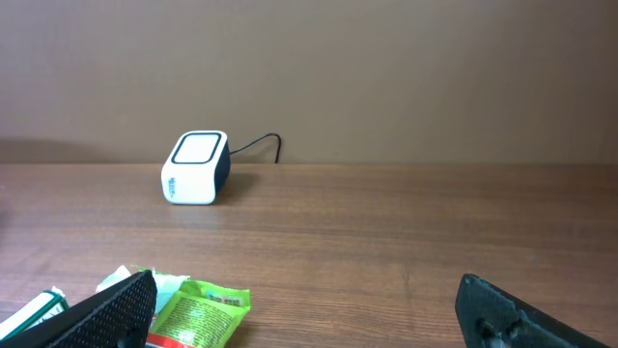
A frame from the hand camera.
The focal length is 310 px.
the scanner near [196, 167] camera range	49.3 cm
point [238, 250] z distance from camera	39.9 cm
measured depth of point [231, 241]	41.8 cm
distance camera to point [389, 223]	43.6 cm
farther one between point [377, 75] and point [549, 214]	Point [377, 75]
